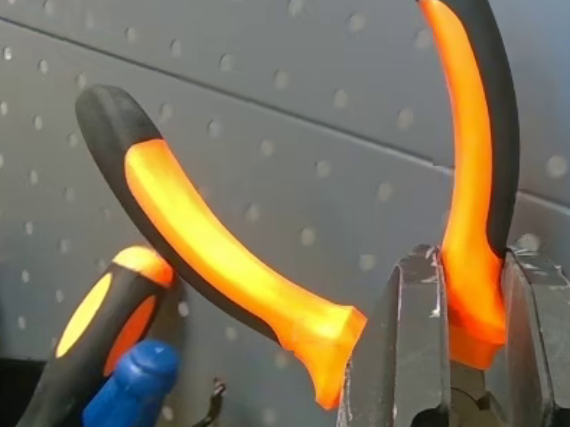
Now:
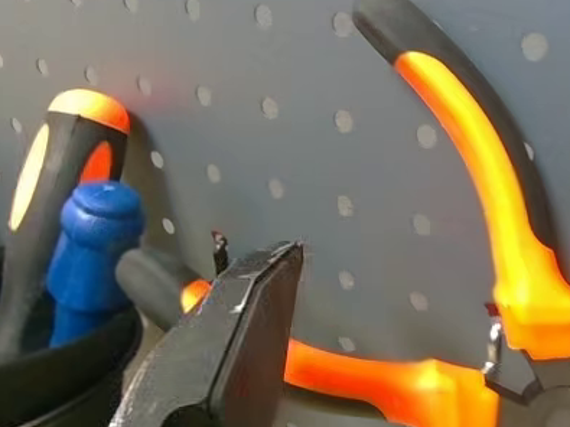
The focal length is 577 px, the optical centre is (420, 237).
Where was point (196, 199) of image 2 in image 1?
[209, 350]
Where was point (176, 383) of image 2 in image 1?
on the gripper
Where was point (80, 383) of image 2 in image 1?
out of view
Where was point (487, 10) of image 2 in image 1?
hidden
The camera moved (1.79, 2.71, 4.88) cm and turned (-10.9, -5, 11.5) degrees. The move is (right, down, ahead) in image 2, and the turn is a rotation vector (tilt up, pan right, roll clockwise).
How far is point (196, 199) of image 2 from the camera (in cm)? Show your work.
In image 1: (209, 350)
Lens distortion: small
Without the rotation = (209, 350) rotated by (10.9, 5, -11.5) degrees = (283, 271)
Disparity in x = 283 − 196 = 87 px
Pixels from centre = 283 − 420 = -137 px
Depth = (focal length × move right − pixels from centre × move ahead) ÷ disparity = (577 × 1.79 − (-137) × 4.88) ÷ 87 = (1032.83 − (-668.56)) ÷ 87 = 1701.39 ÷ 87 = 19.6 cm
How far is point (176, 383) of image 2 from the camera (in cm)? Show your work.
In image 1: it moves with the camera, so can't triangulate
Estimated depth ≈ 7.8 cm
